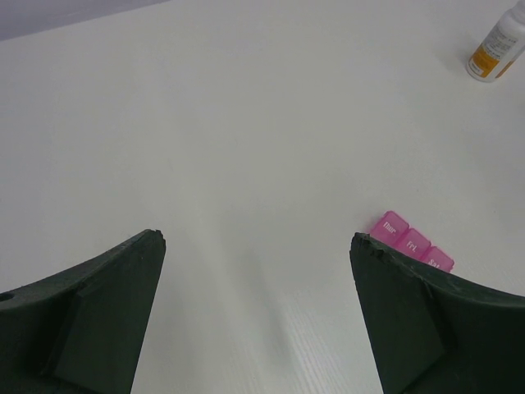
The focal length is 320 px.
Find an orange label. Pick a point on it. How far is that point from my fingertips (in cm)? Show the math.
Where the fingertips would meet: pixel (255, 238), depth: about 14.9 cm
Orange label: pixel (486, 63), depth: about 44.0 cm
Forward = object depth - fingertip depth = 44.0 - 14.9 = 29.1 cm
Right of the fingertips: about 31.1 cm
Down from the fingertips: about -20.5 cm
Straight-line distance = sqrt(forward^2 + right^2 + down^2) = sqrt(29.1^2 + 31.1^2 + (-20.5)^2) = 47.3 cm
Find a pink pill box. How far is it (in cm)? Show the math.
Pixel: (392, 230)
Opposite edges: (377, 221), (453, 262)
Apparent size = sqrt((453 - 377)^2 + (262 - 221)^2) = 86 px
Real size: about 8.6 cm
Depth = focal length * real size / apparent size = 320 * 8.6 / 86 = 32.0 cm
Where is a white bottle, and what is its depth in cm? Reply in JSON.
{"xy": [502, 47], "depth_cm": 41.4}
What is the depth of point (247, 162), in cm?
39.8
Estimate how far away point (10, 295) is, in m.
0.075
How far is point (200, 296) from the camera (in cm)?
33.4
